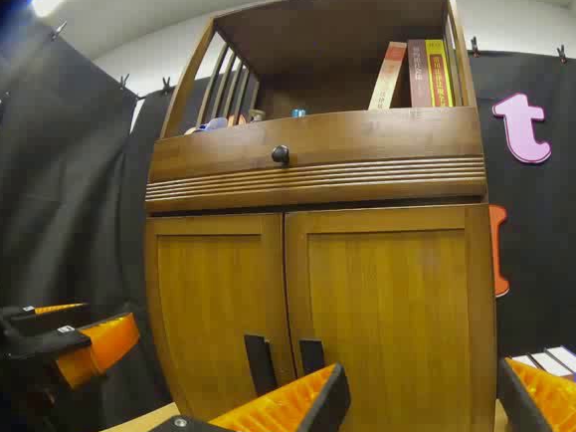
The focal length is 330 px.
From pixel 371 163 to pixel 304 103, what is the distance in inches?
22.90

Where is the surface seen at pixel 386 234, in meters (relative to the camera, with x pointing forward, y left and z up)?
(0.403, -0.128, -0.028)

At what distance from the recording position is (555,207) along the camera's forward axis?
2.208ft

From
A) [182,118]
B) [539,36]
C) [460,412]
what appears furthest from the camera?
[539,36]

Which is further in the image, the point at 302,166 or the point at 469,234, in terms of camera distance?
the point at 302,166

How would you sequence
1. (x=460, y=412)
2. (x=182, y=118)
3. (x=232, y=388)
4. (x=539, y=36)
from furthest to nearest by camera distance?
(x=539, y=36), (x=182, y=118), (x=232, y=388), (x=460, y=412)

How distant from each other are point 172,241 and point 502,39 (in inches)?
72.77

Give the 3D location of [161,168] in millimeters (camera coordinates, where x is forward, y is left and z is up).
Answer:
(570, 248, 96)

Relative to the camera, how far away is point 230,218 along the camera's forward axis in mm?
501

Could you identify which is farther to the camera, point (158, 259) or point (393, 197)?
point (158, 259)

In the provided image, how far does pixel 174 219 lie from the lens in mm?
545

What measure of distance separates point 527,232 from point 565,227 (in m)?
0.128

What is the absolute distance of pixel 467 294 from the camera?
34.9cm

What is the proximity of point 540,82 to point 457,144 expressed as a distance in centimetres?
82.0

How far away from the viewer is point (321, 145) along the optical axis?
46.3cm

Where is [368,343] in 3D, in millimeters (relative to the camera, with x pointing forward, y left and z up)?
(392, -97, -197)

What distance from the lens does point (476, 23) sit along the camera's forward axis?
1.279 meters

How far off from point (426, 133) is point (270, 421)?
1.420ft

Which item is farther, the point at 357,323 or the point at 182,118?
the point at 182,118

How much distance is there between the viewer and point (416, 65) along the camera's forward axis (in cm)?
57.1

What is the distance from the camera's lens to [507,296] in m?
0.693

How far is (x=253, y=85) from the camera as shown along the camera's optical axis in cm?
99.6

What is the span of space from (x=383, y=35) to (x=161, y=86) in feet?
3.823
